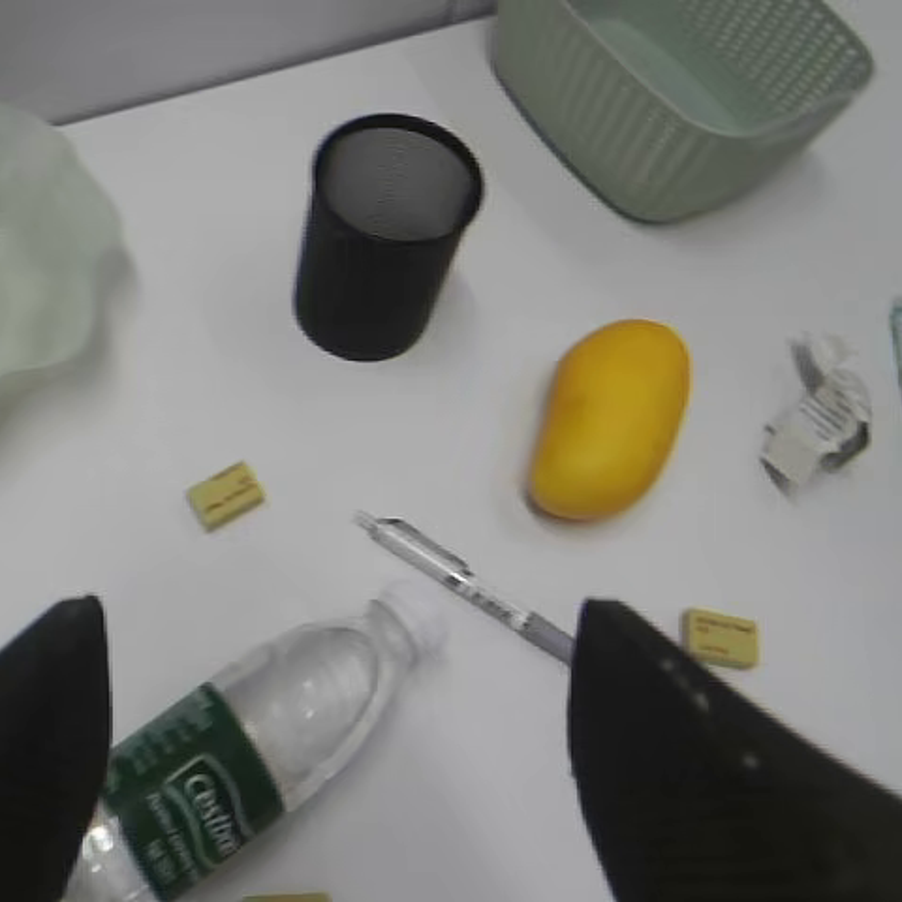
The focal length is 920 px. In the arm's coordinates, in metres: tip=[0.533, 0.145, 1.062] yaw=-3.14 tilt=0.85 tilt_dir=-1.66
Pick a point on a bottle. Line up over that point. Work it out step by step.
Bottle: pixel (264, 752)
Going straight down, the gripper lands at: (251, 815)
Offset right in the image ≈ 0.003 m
Offset up in the image ≈ 0.021 m
Image right, in the arm's axes = (cos(yaw), sin(yaw)) = (cos(-3.14), sin(-3.14)) = (-1.000, -0.002)
Image up, in the arm's axes = (-sin(yaw), cos(yaw)) = (0.002, -1.000)
Move = offset right × image right + offset up × image up = 0.003 × (-1.000, -0.002) + 0.021 × (0.002, -1.000) = (-0.003, -0.021) m
New position = tip + move = (0.533, 0.145) + (-0.003, -0.021) = (0.530, 0.124) m
Length of the move = √((-0.003)² + (-0.021)²) = 0.021 m
Lined up before moving (within 0.02 m)? 0.021 ≥ 0.02, so no
